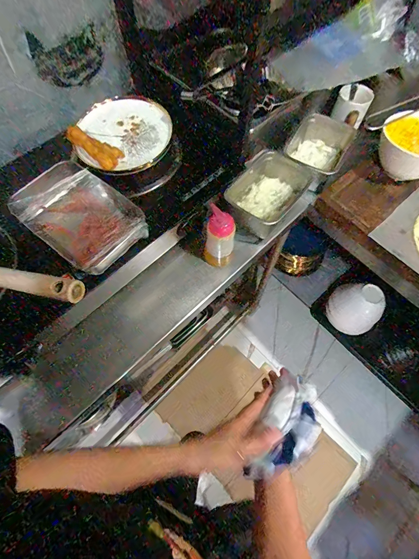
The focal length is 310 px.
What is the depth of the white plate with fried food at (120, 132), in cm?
62.4
